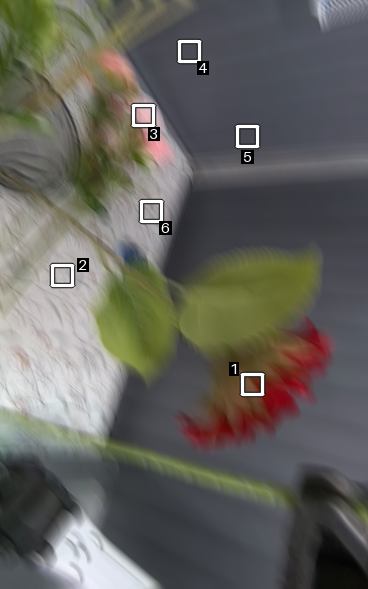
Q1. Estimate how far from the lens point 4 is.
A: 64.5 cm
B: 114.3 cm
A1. A

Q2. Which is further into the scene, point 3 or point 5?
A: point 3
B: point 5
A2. B

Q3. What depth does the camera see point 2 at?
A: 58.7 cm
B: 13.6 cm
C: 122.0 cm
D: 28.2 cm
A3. A

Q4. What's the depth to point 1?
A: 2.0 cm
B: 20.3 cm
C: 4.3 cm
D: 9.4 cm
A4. B

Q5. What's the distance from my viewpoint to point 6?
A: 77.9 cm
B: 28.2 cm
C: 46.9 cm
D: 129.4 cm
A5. A

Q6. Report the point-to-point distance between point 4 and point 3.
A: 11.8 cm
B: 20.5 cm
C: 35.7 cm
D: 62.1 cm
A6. B

